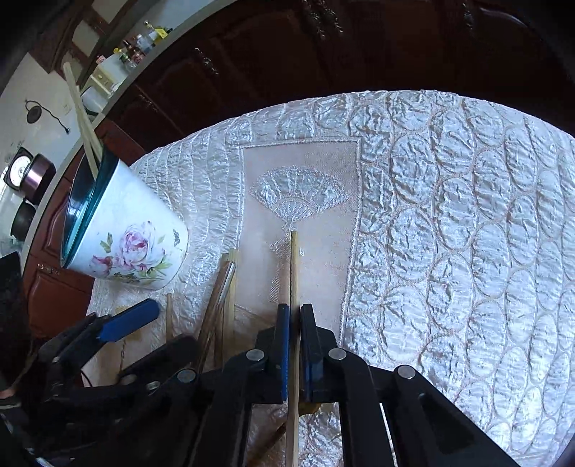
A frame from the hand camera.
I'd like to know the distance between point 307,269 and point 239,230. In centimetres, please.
7.1 centimetres
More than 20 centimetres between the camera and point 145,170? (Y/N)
Y
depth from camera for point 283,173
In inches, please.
6.2 inches
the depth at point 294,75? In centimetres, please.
54.3 centimetres
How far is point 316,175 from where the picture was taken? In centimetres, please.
14.5 centimetres
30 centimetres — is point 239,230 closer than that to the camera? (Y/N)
Y
